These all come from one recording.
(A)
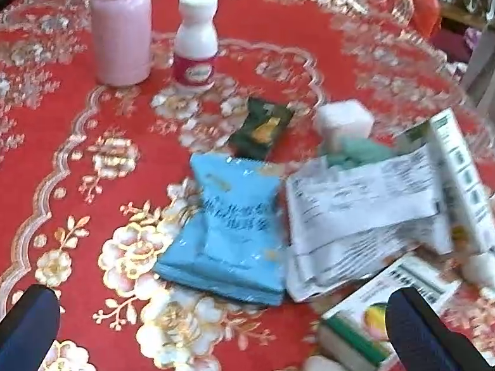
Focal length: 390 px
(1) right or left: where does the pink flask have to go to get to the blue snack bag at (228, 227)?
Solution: right
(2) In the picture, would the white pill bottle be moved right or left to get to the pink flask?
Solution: left
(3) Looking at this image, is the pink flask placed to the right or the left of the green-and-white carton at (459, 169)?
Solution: left
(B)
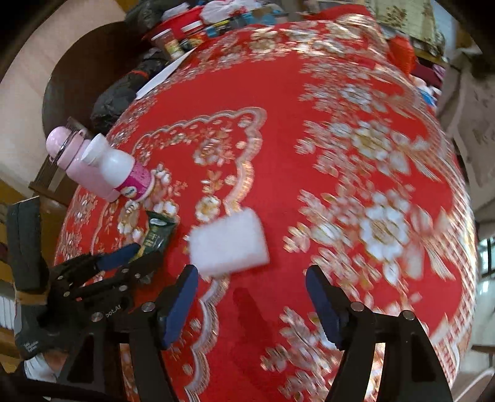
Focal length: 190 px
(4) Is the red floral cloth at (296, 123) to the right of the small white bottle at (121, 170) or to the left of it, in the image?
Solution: right
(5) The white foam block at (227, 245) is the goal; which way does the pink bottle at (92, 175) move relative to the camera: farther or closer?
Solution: closer
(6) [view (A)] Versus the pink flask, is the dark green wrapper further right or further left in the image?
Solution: right
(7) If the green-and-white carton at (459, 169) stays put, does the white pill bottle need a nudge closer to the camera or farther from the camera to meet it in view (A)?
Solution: closer
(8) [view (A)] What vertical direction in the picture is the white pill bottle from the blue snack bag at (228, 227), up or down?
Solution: up
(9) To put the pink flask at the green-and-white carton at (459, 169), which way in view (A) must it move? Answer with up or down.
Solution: down
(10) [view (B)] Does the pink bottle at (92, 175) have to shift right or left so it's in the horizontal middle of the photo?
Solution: right
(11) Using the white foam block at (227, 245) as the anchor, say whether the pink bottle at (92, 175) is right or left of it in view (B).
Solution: left
